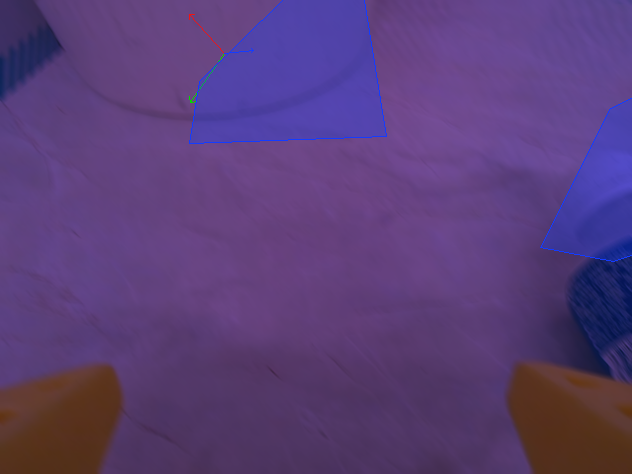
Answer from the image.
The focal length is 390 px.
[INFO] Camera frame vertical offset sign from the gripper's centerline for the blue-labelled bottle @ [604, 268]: Up
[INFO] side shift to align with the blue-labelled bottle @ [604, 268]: 9 centimeters right
